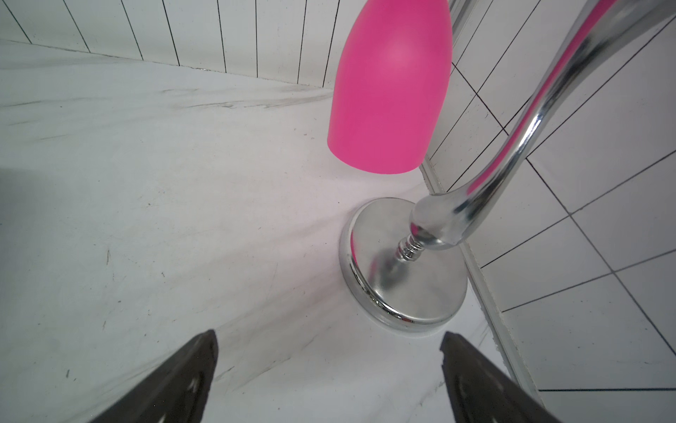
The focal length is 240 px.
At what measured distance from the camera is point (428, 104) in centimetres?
15.4

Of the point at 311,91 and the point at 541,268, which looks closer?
the point at 541,268

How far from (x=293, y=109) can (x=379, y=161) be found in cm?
28.3

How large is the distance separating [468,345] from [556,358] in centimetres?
29.1

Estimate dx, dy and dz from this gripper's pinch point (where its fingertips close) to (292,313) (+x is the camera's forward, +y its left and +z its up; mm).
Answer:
(129, 35, -39)

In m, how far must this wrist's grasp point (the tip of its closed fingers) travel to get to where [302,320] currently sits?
0.138

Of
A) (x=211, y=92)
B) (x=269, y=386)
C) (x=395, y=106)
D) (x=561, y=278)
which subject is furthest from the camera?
(x=211, y=92)

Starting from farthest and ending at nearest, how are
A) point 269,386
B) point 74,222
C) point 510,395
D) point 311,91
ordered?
1. point 311,91
2. point 74,222
3. point 269,386
4. point 510,395

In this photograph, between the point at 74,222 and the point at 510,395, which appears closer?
the point at 510,395

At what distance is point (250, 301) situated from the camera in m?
0.222

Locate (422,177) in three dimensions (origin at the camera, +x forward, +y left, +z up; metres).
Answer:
(0.382, -0.152, 0.052)

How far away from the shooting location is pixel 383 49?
0.138 metres

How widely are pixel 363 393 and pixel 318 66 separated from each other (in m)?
0.469

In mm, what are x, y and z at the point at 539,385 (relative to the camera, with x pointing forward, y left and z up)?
(276, -247, -189)

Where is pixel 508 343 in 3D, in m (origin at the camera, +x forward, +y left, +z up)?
(0.284, -0.217, -0.148)

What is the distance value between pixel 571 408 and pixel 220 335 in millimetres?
365

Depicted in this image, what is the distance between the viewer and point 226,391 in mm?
183

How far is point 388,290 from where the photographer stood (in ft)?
0.777

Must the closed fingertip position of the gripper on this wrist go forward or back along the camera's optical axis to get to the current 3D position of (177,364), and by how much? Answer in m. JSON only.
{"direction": "back", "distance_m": 0.023}

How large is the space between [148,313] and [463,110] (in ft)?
1.615

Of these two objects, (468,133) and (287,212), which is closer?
(287,212)

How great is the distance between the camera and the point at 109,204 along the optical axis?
0.804 ft

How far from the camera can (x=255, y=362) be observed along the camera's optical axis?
0.647ft

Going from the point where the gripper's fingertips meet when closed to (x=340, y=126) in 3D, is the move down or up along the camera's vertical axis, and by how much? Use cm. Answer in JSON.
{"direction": "up", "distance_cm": 11.0}

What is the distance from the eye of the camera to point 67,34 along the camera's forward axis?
0.380 m

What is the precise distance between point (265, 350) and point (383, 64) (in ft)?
0.724

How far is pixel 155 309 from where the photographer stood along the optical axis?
0.203 metres
